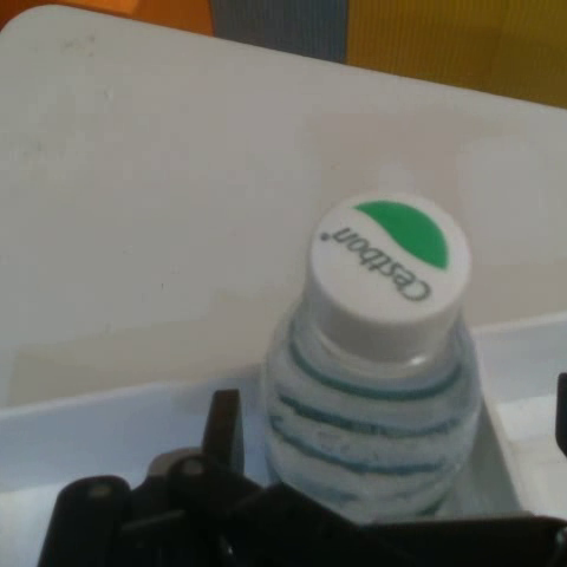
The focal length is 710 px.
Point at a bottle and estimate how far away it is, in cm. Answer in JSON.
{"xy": [371, 384], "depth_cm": 15.7}
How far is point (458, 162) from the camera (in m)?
0.41
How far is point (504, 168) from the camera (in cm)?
40.2
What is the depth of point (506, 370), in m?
0.28
